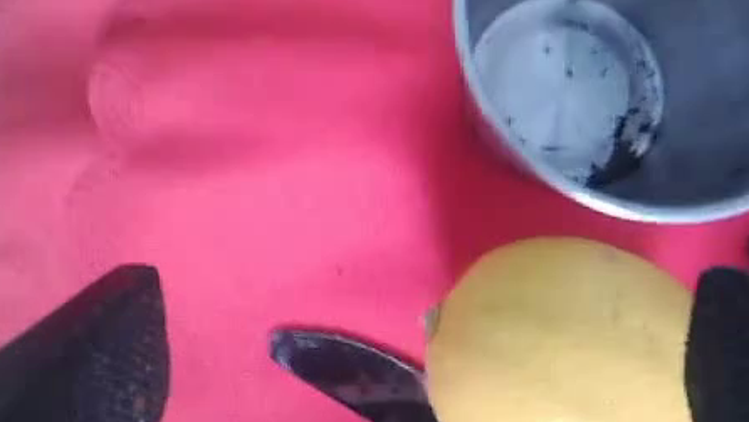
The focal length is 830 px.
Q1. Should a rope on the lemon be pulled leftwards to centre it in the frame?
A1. Yes

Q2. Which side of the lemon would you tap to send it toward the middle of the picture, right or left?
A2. Right

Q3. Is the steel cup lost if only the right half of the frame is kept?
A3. No

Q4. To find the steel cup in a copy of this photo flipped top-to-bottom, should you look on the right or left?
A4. Right

